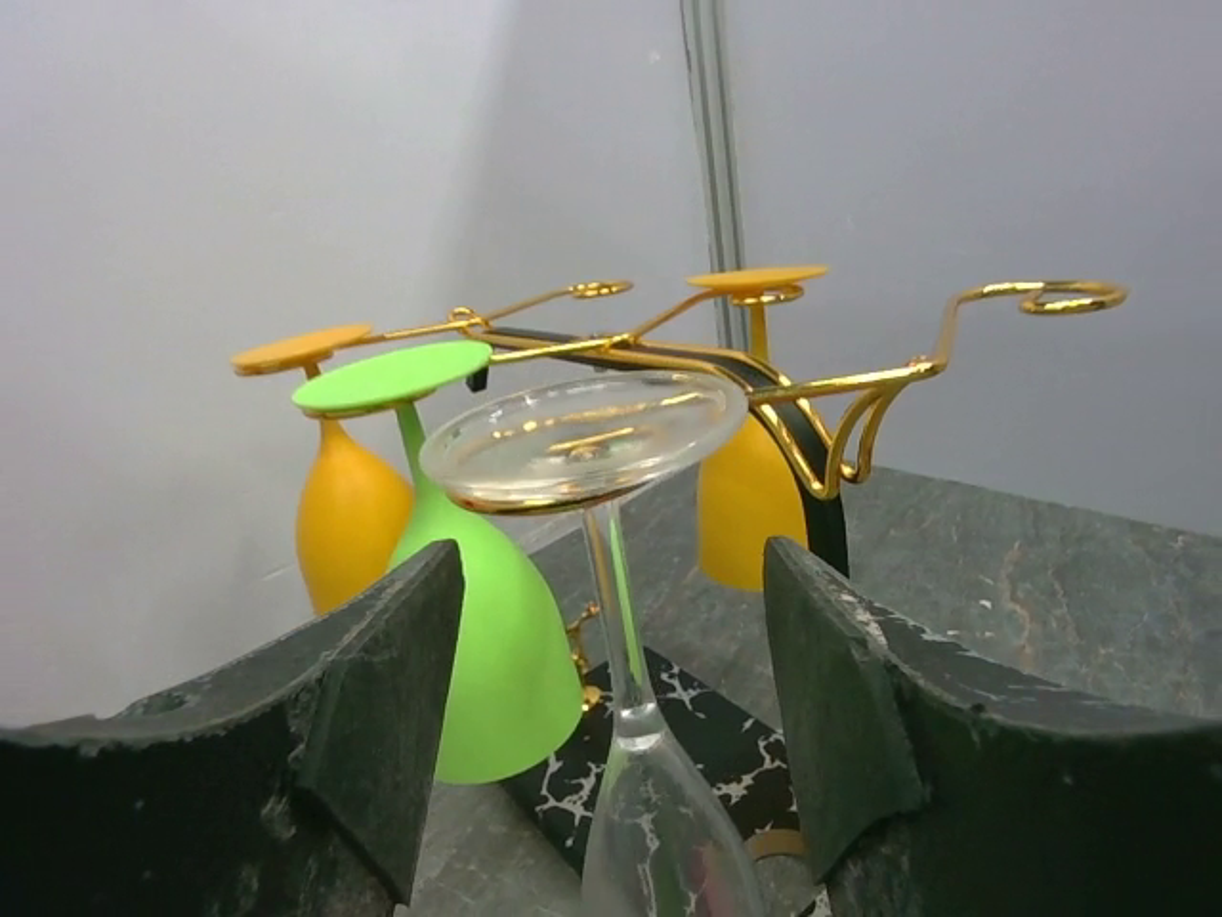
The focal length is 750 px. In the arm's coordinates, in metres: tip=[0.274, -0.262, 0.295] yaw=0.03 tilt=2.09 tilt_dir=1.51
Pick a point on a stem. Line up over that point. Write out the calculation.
Stem: at (625, 686)
Spot straight below the gripper: (663, 826)
Gap right in the picture ≈ -0.004 m
Gap up in the picture ≈ 0.013 m
Picture right, in the arm's axes = (cos(yaw), sin(yaw)) = (cos(0.03), sin(0.03)) = (1.000, 0.030)
Picture up, in the arm's axes = (-sin(yaw), cos(yaw)) = (-0.030, 1.000)
Move = gap right × picture right + gap up × picture up = -0.004 × (1.000, 0.030) + 0.013 × (-0.030, 1.000) = (-0.004, 0.013) m
Goal = tip + move = (0.274, -0.262) + (-0.004, 0.013) = (0.270, -0.249) m
Length of the move = √((-0.004)² + 0.013²) = 0.014 m
Lined up before moving (within 0.02 m)? 0.014 < 0.02, so yes
